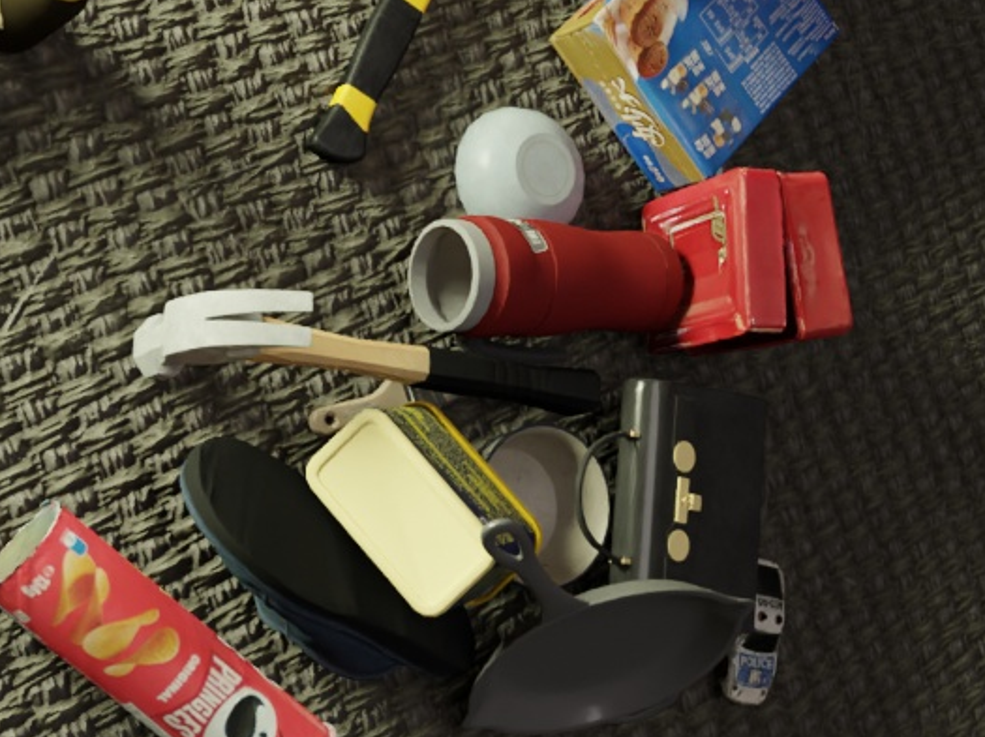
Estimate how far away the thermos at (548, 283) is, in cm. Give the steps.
Opposite edges: (408, 276), (687, 276)
Real size across the view ≈ 20.0 cm
Size in pixels = 687 - 408 = 279 px
Focal length ≈ 1720 px
Depth = focal length * real size / size in pixels = 1720 * 20.0 / 279 = 123.3 cm
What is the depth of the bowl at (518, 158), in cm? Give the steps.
Opposite edges: (453, 167), (584, 168)
Real size across the view ≈ 9.6 cm
Size in pixels = sqrt((584 - 453)^2 + (168 - 167)^2) = 131 px
Depth = focal length * real size / size in pixels = 1720 * 9.6 / 131 = 126.0 cm
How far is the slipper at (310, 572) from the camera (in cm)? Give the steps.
Opposite edges: (190, 449), (457, 675)
Real size across the view ≈ 22.1 cm
Size in pixels = sqrt((457 - 190)^2 + (675 - 449)^2) = 350 px
Depth = focal length * real size / size in pixels = 1720 * 22.1 / 350 = 108.6 cm
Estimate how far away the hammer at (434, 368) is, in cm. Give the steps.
Opposite edges: (136, 330), (596, 374)
Real size across the view ≈ 30.5 cm
Size in pixels = sqrt((596 - 136)^2 + (374 - 330)^2) = 462 px
Depth = focal length * real size / size in pixels = 1720 * 30.5 / 462 = 113.5 cm
